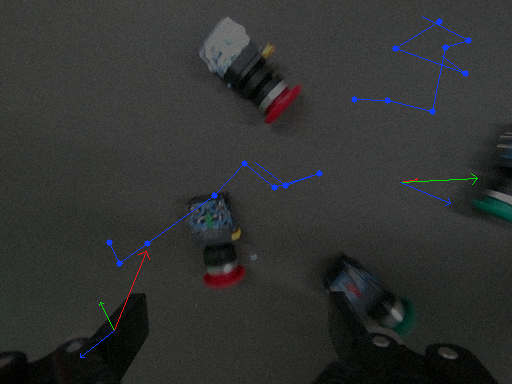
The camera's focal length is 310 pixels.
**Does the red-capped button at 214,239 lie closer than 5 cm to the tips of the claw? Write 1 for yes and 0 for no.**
0

